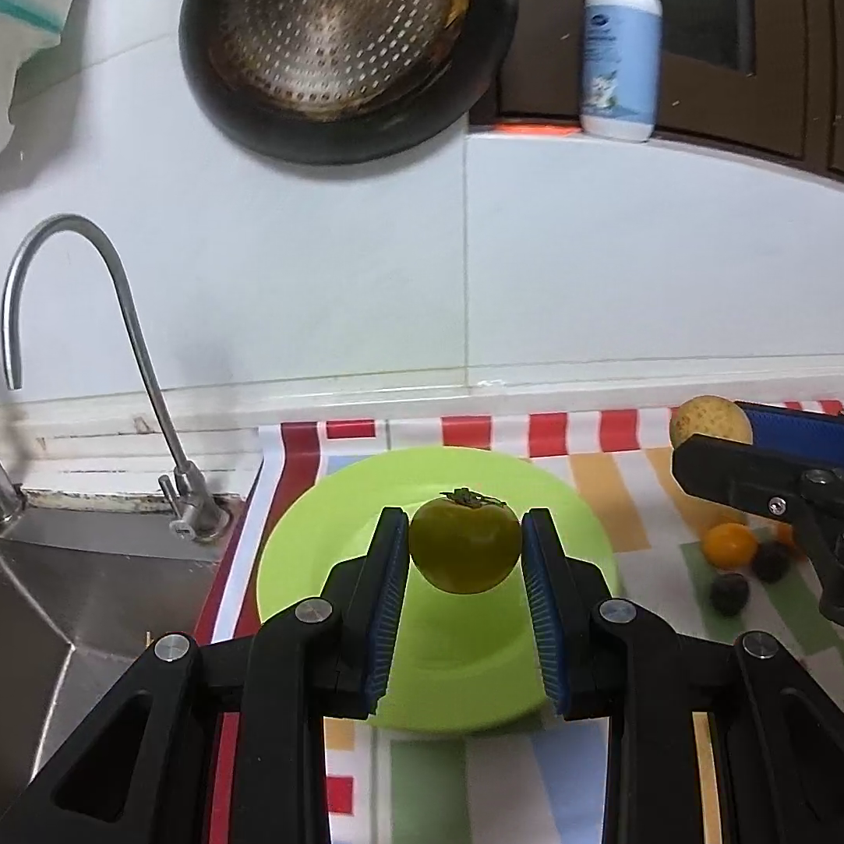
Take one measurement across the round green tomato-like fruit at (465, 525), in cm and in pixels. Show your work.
Real span ≈ 2.9 cm
Endpoints: (465, 487), (465, 595)
Span in the image = 595 - 487 = 108 px
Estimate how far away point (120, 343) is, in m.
0.341
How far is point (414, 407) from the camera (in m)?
0.386
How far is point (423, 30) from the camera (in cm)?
21.6
